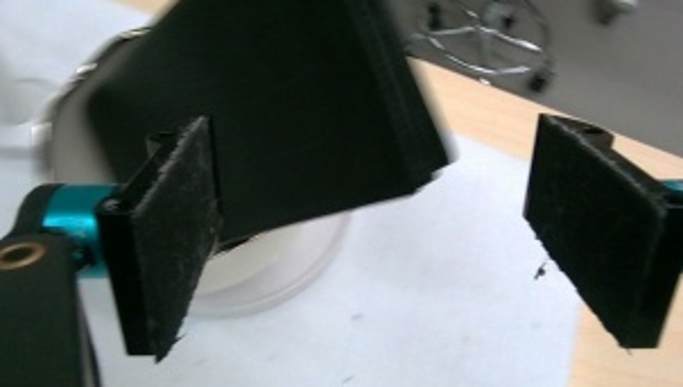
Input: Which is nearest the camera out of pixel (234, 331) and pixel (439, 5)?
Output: Pixel (234, 331)
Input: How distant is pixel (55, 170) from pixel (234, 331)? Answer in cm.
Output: About 12.6 centimetres
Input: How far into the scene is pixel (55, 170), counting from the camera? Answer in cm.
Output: About 23.1 centimetres
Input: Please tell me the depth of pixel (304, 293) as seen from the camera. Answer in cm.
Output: About 29.3 centimetres
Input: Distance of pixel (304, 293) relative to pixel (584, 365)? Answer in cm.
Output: About 16.8 centimetres
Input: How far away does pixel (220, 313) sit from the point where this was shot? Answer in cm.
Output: About 27.3 centimetres
